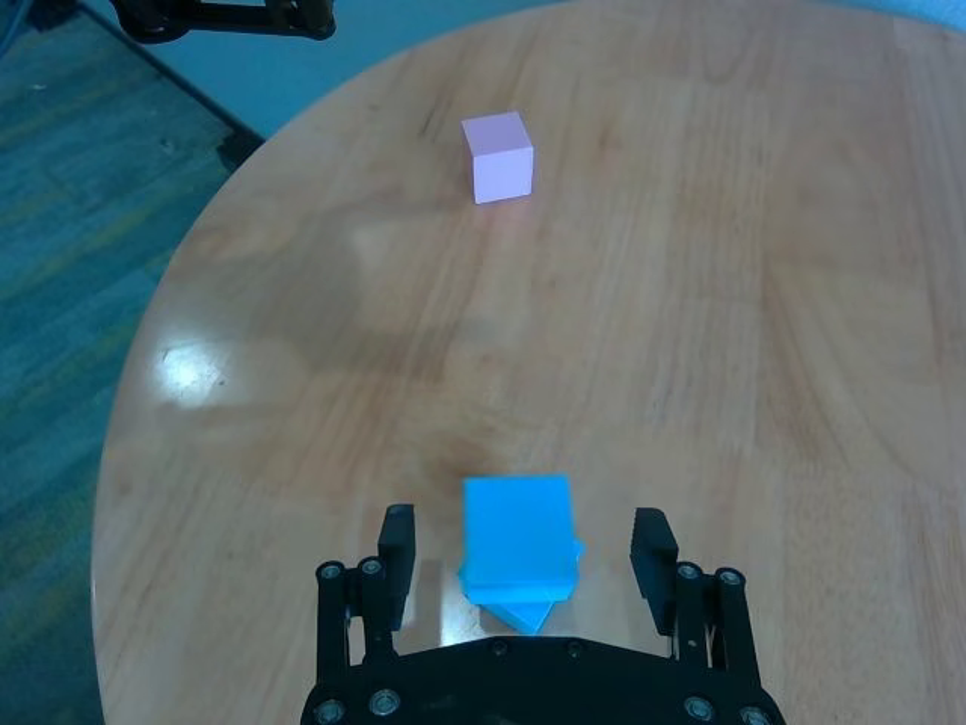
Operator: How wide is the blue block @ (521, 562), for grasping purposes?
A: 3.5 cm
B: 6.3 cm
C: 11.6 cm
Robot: A: 3.5 cm
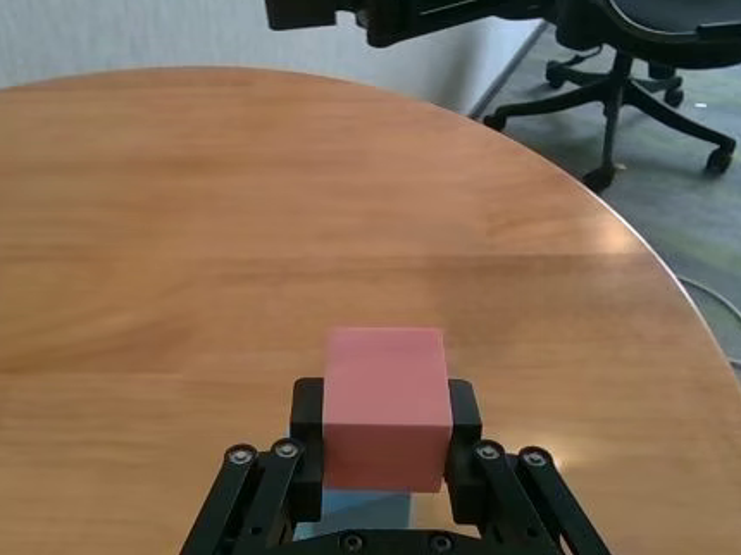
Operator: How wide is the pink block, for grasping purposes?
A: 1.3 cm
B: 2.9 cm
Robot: B: 2.9 cm
